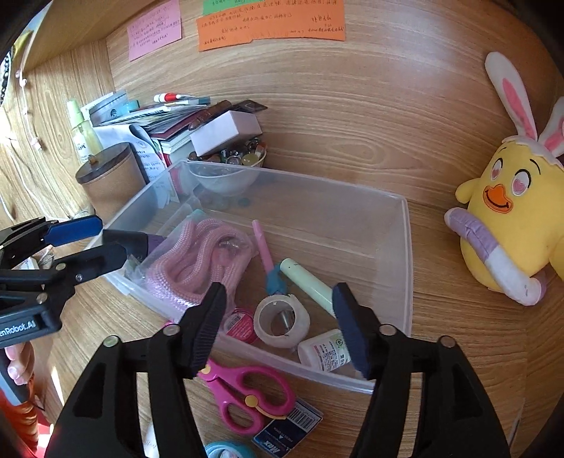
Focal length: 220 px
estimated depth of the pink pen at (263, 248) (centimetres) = 22.0
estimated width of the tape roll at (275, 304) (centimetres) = 4.0
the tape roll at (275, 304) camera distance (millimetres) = 153
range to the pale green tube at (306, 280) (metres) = 0.179
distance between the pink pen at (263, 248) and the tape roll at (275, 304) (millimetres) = 77
